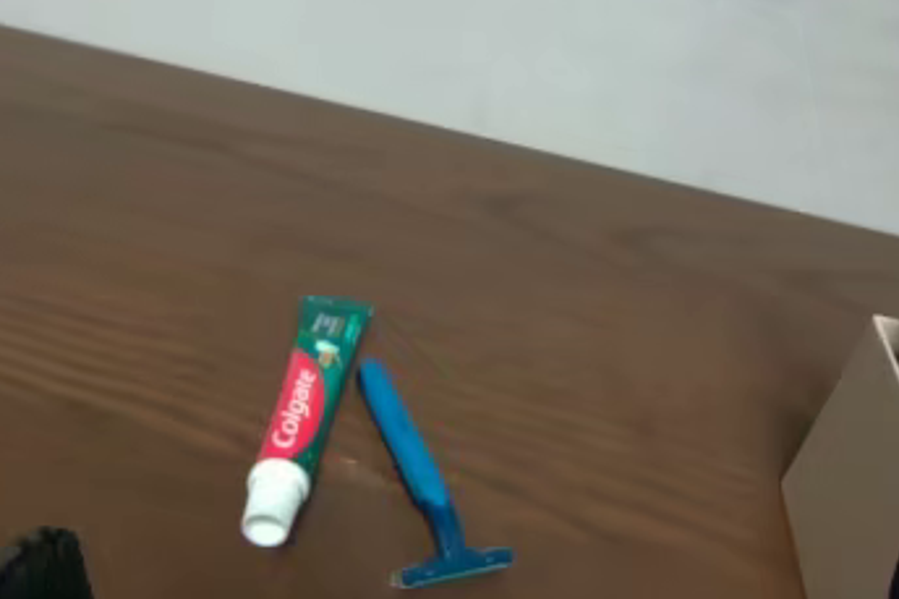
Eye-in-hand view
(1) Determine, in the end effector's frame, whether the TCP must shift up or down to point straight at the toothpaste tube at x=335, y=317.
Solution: down
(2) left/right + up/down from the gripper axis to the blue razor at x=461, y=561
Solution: left: 0.4 cm, down: 14.8 cm
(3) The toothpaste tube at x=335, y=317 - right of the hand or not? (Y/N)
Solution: N
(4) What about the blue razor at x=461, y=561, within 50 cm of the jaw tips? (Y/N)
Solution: Y
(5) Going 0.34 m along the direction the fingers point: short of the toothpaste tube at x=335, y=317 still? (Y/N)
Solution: N
